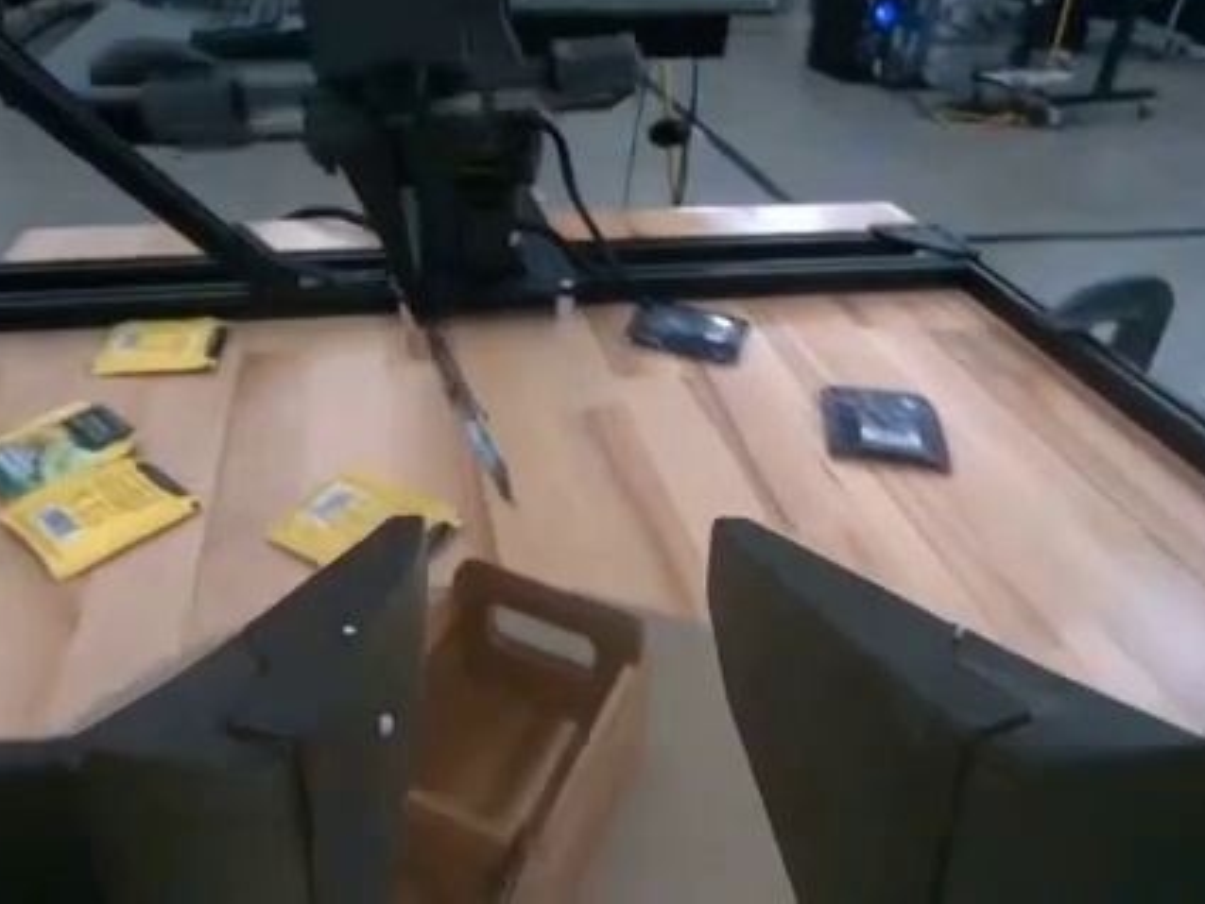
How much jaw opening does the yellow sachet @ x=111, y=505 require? 6.9 centimeters
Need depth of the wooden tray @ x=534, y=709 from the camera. 34.0 centimeters
